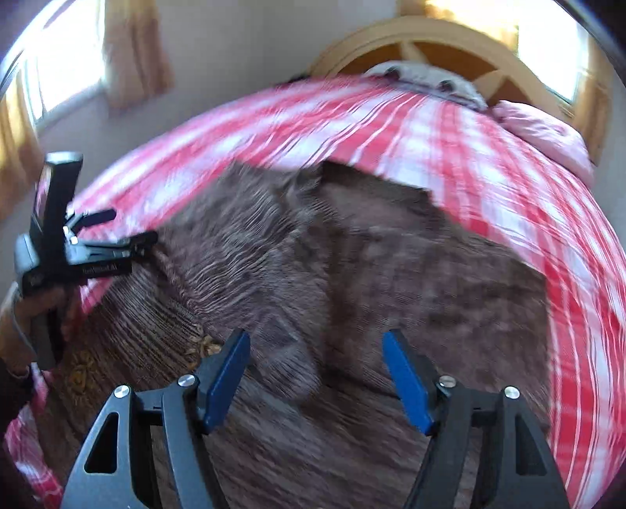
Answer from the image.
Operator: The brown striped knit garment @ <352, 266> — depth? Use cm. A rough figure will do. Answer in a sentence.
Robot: The range from the camera to the brown striped knit garment @ <352, 266> is 19 centimeters.
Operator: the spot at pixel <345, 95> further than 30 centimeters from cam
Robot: yes
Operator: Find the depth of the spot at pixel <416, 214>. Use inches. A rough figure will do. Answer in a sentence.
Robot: The camera sees the spot at pixel <416, 214> at a depth of 9 inches.
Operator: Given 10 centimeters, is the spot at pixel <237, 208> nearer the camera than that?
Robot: no
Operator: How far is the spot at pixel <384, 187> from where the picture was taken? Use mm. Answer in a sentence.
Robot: The range from the camera to the spot at pixel <384, 187> is 264 millimeters.
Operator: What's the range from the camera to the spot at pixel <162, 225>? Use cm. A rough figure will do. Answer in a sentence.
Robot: The spot at pixel <162, 225> has a depth from the camera of 24 centimeters.
